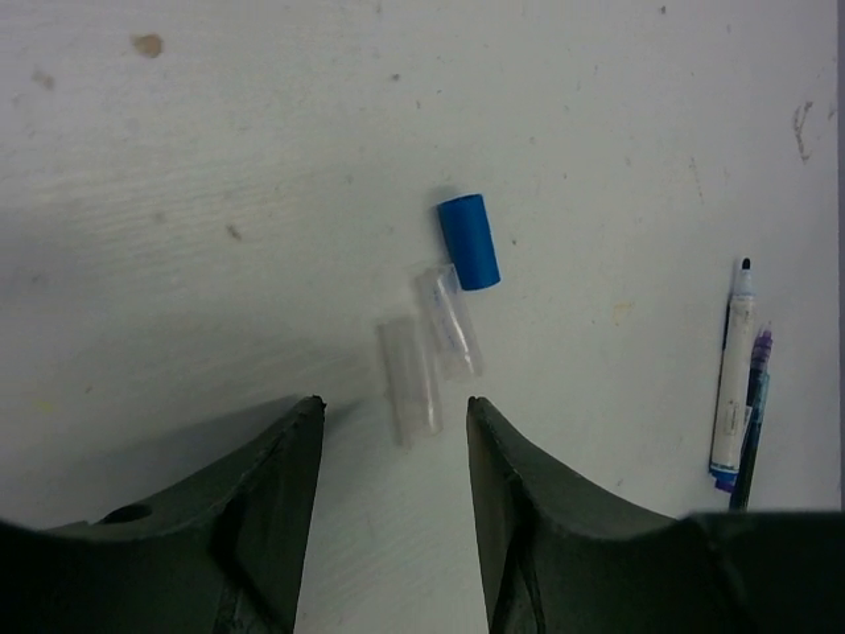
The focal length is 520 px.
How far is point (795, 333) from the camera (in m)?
0.40
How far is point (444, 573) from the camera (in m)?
0.19
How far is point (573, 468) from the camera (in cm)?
23.6
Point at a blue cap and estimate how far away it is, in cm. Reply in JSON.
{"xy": [465, 225], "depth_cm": 17.2}
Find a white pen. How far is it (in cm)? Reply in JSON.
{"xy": [732, 416], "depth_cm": 32.0}
